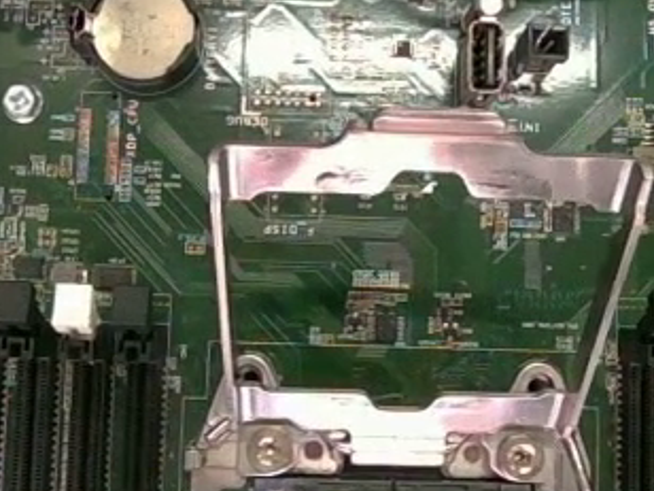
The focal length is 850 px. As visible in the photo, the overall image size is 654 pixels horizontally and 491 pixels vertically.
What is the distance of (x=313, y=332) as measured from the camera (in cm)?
16.2

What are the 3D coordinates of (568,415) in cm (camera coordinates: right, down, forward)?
(4.6, 3.2, 15.9)

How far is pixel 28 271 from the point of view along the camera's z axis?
163 millimetres

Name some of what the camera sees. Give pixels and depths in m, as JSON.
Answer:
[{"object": "board", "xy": [370, 56], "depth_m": 0.168}, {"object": "cover", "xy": [308, 173], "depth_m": 0.164}]

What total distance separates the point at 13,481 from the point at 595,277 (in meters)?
0.117

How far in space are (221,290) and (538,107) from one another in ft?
0.236

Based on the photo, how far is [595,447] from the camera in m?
0.159

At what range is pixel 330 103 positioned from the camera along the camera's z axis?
16.7 centimetres

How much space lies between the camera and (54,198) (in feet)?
0.540

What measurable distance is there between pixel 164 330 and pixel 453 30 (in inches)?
3.23

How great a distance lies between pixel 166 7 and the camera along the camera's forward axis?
16.3cm

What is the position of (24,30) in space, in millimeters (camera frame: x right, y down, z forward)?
(-60, -42, 168)

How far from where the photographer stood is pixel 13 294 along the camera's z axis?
14.5 centimetres

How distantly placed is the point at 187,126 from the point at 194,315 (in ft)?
0.121

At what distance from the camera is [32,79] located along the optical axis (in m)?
0.167
